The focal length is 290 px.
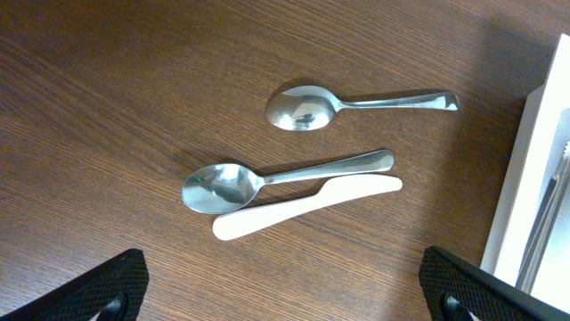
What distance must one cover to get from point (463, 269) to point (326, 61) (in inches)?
9.56

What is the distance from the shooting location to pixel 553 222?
0.272 metres

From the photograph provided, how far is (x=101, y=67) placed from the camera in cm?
26.2

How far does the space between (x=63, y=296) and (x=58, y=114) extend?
0.255 meters

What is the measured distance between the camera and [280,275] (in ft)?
0.832

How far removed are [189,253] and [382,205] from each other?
0.179 m

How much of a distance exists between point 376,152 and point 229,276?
6.86 inches

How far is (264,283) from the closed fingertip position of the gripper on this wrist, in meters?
0.173

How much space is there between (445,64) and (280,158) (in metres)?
0.196

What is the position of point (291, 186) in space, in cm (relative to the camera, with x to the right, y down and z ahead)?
(0.5, 2.3, 26.4)

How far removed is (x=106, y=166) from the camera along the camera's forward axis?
0.252 metres

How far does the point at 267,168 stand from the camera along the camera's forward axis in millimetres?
264

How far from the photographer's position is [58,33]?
26.3 cm

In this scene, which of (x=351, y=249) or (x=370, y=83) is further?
(x=370, y=83)

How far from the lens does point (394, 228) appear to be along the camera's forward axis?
26.7cm

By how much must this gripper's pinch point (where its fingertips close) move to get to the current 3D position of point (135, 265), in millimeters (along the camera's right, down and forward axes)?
(-46, -2, -7)

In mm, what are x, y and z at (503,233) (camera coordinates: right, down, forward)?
(175, 58, 231)

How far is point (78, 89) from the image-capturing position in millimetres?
258

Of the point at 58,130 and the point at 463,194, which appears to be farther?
the point at 463,194

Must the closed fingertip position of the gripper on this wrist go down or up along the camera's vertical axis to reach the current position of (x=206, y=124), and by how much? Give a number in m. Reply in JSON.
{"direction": "up", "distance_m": 0.068}

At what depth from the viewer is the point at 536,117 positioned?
23.7cm

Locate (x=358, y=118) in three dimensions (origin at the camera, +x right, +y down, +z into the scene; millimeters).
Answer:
(69, -42, 278)

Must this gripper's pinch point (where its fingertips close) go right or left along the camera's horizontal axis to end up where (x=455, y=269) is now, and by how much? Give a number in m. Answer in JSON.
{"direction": "right", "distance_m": 0.047}

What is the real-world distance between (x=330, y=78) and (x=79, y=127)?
233 mm

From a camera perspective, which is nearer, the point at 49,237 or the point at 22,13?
the point at 49,237
